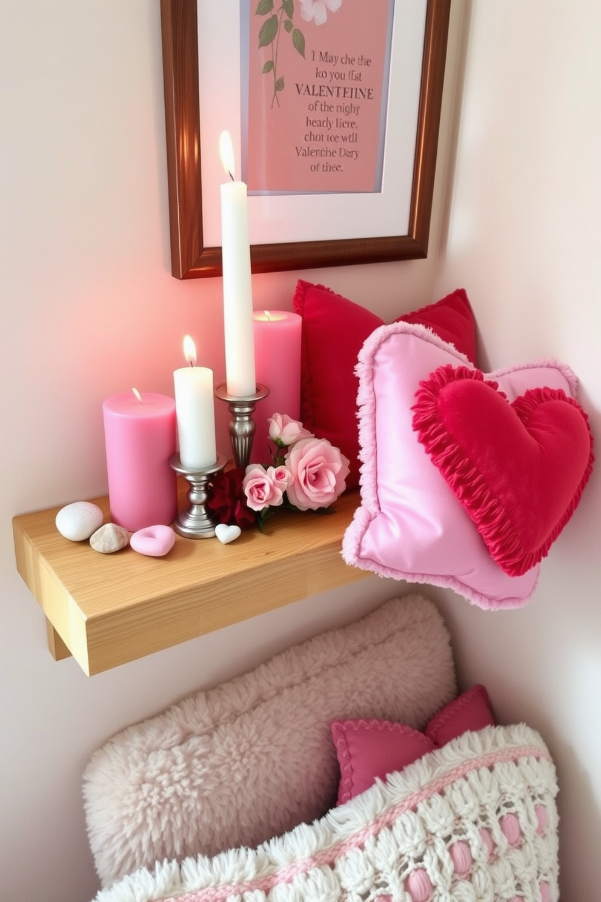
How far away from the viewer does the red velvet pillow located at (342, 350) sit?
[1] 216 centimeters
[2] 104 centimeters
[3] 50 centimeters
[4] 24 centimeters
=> [2] 104 centimeters
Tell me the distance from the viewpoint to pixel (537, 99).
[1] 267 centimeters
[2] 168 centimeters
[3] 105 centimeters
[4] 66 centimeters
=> [3] 105 centimeters
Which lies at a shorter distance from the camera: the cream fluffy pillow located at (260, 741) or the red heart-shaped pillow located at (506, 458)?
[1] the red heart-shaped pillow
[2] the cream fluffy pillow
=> [1] the red heart-shaped pillow
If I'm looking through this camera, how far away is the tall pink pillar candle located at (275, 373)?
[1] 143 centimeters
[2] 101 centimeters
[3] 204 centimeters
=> [2] 101 centimeters
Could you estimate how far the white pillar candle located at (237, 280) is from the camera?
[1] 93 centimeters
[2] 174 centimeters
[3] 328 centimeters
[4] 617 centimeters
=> [1] 93 centimeters
